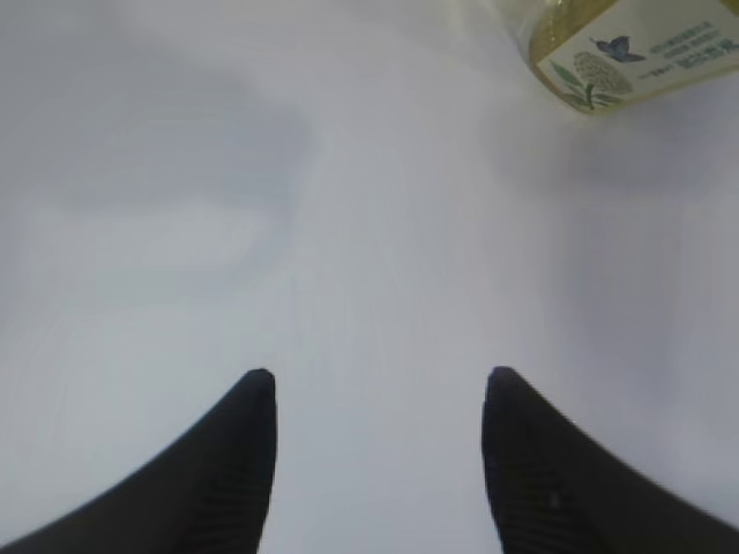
[request] Looking at this photo, what's the depth of the bottle near (631, 47) in cm? Format: JSON
[reply] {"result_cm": 21}
[request] Tell me how far into the scene the spot at (150, 227) sits, measured from the camera. In cm, please. Format: JSON
[reply] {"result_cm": 27}
[request] How far back from the lens is the spot at (517, 356) in cm? Format: JSON
[reply] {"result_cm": 29}
[request] how far is the bottle near (631, 47) from the spot at (738, 323) in real life
In cm, please. Format: JSON
[reply] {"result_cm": 18}
[request] What's the range from the camera to the spot at (528, 342) in cm? Format: JSON
[reply] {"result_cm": 29}
